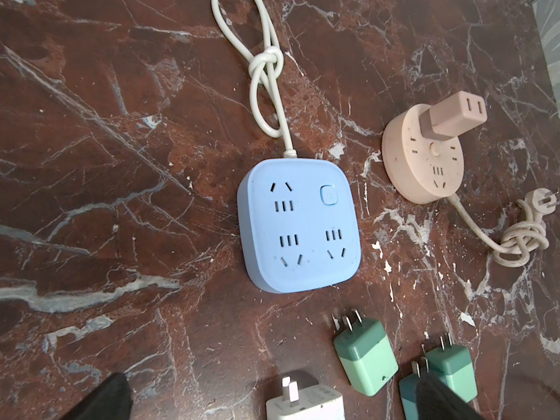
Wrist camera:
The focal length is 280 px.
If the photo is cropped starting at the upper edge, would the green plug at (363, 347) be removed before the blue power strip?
No.
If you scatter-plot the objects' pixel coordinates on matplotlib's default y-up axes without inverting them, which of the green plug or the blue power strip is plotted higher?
The green plug.
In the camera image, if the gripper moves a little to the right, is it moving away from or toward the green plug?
Toward.
